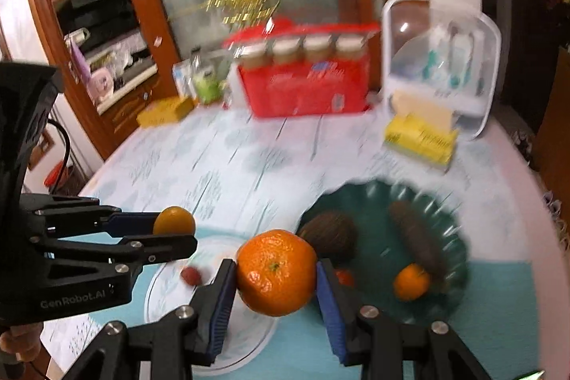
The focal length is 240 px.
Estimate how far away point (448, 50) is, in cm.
34.8
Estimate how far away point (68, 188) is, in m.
1.062
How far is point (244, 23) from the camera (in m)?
0.576
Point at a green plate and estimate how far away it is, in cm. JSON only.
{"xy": [455, 246], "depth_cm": 25.3}
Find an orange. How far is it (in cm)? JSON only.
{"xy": [277, 272], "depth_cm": 11.0}
